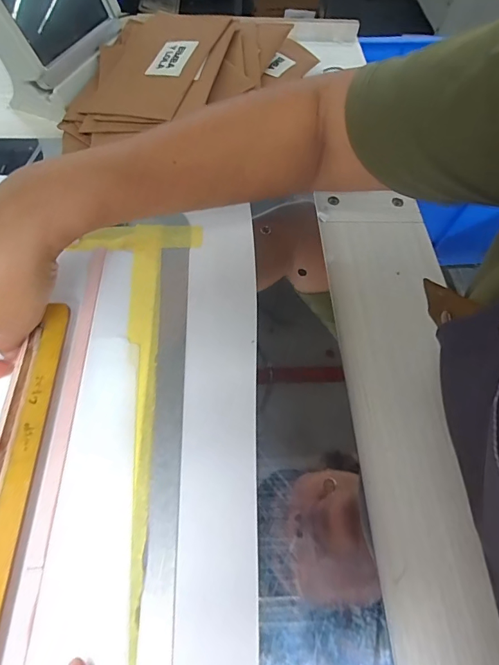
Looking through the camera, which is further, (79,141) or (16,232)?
(79,141)

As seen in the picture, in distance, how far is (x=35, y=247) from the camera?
22.3 cm

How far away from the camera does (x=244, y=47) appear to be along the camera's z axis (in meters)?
0.400

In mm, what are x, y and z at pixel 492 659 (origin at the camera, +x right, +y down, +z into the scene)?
(136, 176, 276)

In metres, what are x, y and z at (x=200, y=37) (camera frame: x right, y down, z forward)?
(-0.055, -0.329, 0.396)

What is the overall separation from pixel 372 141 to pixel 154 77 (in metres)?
0.264

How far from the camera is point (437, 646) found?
0.910ft

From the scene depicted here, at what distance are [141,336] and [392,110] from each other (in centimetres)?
23.8

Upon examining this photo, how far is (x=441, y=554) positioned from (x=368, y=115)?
0.923ft

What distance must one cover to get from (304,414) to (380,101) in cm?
50.3

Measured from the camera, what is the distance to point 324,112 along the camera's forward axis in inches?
10.51

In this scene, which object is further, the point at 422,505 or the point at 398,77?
the point at 422,505

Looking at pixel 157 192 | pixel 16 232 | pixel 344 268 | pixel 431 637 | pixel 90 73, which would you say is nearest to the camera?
pixel 16 232

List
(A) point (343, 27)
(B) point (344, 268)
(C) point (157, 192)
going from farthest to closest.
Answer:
(A) point (343, 27)
(B) point (344, 268)
(C) point (157, 192)

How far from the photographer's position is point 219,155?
248 mm

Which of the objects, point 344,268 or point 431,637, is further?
point 344,268

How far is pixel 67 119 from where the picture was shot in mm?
393

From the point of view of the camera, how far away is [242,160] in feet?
0.838

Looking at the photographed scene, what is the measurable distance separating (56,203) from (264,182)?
0.452ft

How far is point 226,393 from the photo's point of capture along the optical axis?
0.311 metres

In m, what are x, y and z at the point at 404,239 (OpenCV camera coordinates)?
(0.153, -0.095, 0.394)

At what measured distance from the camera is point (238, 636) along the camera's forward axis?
0.880 ft

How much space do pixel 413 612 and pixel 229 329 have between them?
0.668 ft
